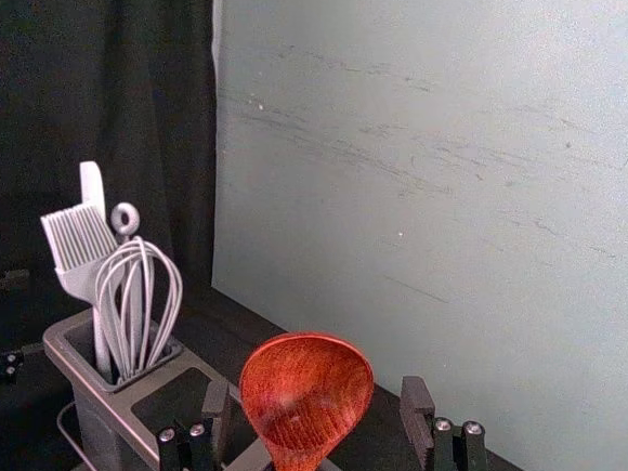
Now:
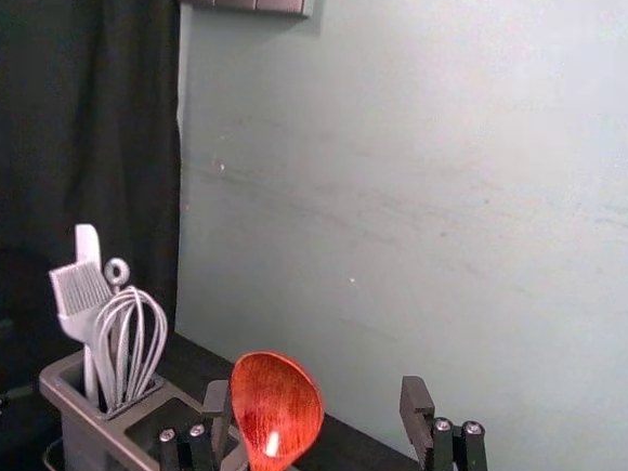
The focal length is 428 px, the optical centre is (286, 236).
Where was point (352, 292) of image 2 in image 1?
[399, 247]
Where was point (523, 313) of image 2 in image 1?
[601, 277]
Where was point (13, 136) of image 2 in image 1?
[38, 74]
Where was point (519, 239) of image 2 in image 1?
[605, 191]
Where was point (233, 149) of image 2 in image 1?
[272, 88]
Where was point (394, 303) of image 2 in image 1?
[447, 260]
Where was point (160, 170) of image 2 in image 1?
[194, 111]
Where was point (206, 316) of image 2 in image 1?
[243, 267]
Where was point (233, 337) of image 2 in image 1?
[270, 289]
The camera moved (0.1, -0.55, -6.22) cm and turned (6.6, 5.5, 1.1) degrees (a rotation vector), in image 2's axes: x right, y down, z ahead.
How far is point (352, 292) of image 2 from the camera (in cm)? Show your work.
In image 1: (399, 247)
Lens distortion: small
With the camera's turn undone = (399, 247) rotated by (-6.6, -5.5, -1.1) degrees = (357, 294)
Disparity in x = 357 - 352 = 5 px, too small to triangulate
Estimated depth ~ 81.7 cm
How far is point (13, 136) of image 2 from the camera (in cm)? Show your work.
In image 1: (38, 74)
Lens distortion: small
With the camera's turn undone = (38, 74) rotated by (-6.6, -5.5, -1.1) degrees = (-12, 125)
Disparity in x = -12 - 13 = -25 px
Pixels from centre = -12 - 286 = -298 px
Depth = (focal length * move right - pixels from centre * move ahead) / disparity = (428 * 0.1 - (-298) * (-6.22)) / (-25) = (42.8 - 1853.56) / (-25) = -1810.76 / (-25) = 72.4 cm
